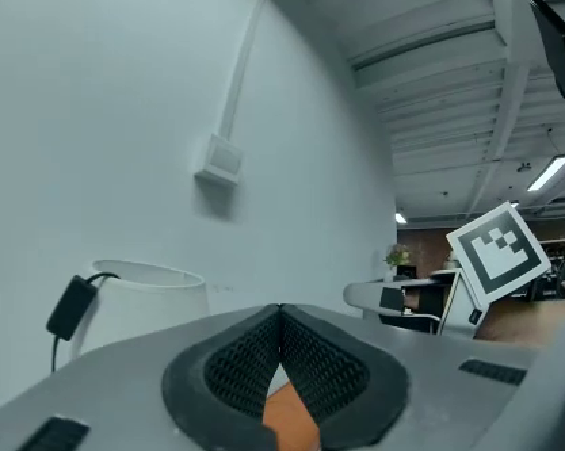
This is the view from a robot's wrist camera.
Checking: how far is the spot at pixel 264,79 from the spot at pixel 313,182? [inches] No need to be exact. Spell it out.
Fifteen inches.

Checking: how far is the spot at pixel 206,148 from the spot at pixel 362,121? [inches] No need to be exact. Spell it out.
Fifty-three inches.

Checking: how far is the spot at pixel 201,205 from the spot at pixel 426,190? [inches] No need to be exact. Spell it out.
One hundred seventy-nine inches.

